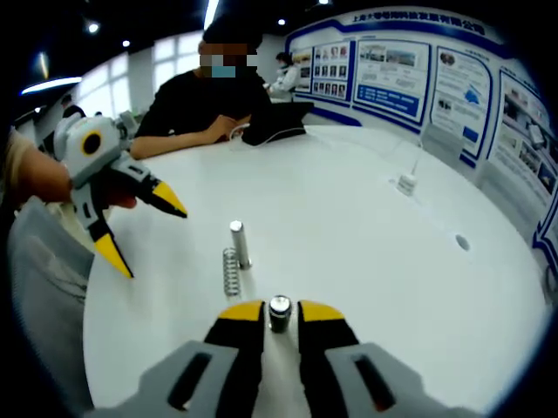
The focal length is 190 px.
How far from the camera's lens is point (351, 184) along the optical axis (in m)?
0.331

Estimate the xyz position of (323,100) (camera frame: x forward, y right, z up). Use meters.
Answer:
(2.757, 0.742, 2.055)

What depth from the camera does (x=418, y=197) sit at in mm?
315

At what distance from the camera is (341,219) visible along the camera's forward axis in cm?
25.2

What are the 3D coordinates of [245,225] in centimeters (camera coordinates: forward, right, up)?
(23.6, -4.8, -1.4)

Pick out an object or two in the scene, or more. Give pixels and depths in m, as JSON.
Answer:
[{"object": "sprung pin", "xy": [279, 310], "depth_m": 0.114}]

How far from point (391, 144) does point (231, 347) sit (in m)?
0.805

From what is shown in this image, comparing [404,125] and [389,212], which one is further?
[404,125]

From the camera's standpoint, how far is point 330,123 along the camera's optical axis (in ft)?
9.334

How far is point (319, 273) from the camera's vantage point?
18.4 centimetres

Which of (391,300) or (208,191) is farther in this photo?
(208,191)

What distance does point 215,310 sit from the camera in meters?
0.147

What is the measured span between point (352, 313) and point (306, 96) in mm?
3961

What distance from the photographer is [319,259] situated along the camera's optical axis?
19.7 centimetres

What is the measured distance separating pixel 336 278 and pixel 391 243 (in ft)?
0.337

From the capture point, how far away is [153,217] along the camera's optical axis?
24.2 cm

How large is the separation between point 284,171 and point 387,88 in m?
2.307

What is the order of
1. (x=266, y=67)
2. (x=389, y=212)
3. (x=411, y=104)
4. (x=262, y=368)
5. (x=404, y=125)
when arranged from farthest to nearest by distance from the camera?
(x=266, y=67)
(x=404, y=125)
(x=411, y=104)
(x=389, y=212)
(x=262, y=368)
